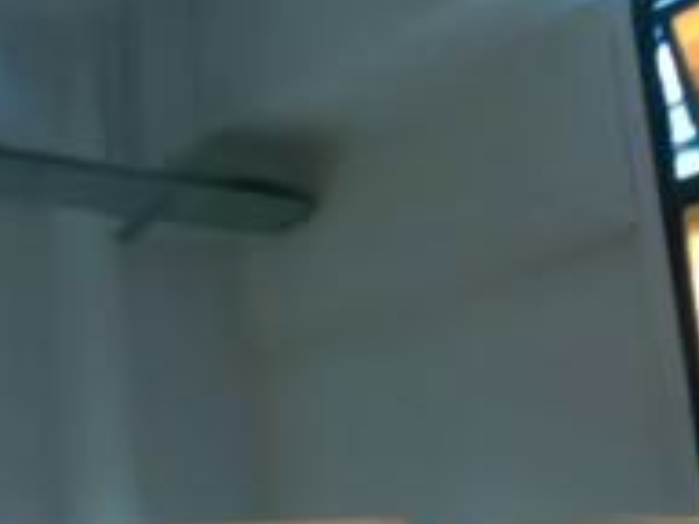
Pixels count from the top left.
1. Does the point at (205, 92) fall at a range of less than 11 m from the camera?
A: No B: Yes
B: Yes
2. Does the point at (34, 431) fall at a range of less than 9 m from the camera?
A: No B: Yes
B: Yes
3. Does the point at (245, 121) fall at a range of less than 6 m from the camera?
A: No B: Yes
B: Yes
